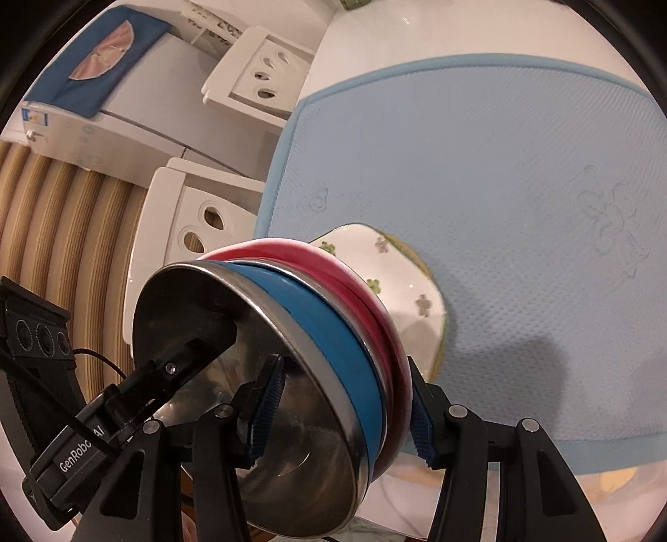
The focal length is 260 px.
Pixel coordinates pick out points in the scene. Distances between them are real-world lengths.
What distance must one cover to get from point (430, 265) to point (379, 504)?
0.786 ft

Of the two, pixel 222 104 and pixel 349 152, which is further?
pixel 222 104

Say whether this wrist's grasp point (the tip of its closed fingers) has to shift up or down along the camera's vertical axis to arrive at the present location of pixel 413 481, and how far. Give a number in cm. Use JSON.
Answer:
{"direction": "down", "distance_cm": 12.8}

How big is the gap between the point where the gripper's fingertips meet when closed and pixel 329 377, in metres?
0.06

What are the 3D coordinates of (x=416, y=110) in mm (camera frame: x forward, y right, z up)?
(224, 90, 211)

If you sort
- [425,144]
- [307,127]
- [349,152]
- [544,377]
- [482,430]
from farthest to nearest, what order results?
[307,127] > [349,152] > [425,144] > [544,377] > [482,430]

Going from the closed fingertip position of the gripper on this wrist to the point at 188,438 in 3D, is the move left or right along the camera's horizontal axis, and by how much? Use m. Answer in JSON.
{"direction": "left", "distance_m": 0.047}

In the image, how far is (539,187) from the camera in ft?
0.49

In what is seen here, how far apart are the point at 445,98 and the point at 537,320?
0.25 meters

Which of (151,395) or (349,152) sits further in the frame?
(349,152)

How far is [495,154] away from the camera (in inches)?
6.83

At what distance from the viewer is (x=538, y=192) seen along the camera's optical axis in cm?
15.1

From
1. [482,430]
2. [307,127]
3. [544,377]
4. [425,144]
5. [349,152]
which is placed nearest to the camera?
[482,430]

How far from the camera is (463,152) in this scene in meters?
0.19

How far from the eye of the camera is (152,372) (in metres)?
0.09

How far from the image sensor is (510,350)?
0.510ft

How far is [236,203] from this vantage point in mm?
449

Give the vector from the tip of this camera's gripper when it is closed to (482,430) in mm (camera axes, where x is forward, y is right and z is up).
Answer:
(-69, 43, -3)

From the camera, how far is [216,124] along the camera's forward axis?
29.92 inches

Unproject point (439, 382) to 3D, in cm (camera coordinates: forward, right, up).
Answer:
(18.3, 8.1, -6.8)

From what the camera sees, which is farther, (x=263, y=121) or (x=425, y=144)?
(x=263, y=121)

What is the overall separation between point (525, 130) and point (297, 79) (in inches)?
21.98

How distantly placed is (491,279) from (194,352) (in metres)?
0.20

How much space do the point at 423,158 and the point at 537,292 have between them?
0.16m

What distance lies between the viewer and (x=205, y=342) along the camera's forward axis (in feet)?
0.38

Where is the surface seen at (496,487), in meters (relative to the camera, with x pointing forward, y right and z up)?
(0.136, 0.132, -0.157)

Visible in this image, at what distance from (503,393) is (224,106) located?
59.8 cm
